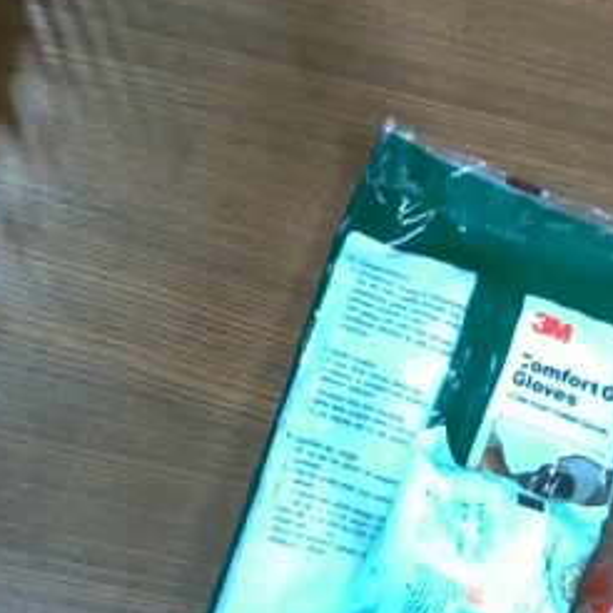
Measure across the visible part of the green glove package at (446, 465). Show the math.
Actual span ≈ 12.5 cm
Edge pixels: (280, 409), (603, 519)
Span in pixels = √((603 − 280)² + (519 − 409)²) = 341 px
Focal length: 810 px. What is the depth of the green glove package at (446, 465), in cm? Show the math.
Depth = focal length × actual span ÷ span in pixels = 810 × 12.5 ÷ 341 = 29.7 cm
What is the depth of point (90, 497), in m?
0.291
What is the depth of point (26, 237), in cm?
29.9
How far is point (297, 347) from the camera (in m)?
0.306
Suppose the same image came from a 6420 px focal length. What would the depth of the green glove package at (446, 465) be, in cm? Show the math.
Depth = focal length × actual span ÷ span in pixels = 6420 × 12.5 ÷ 341 = 235.3 cm
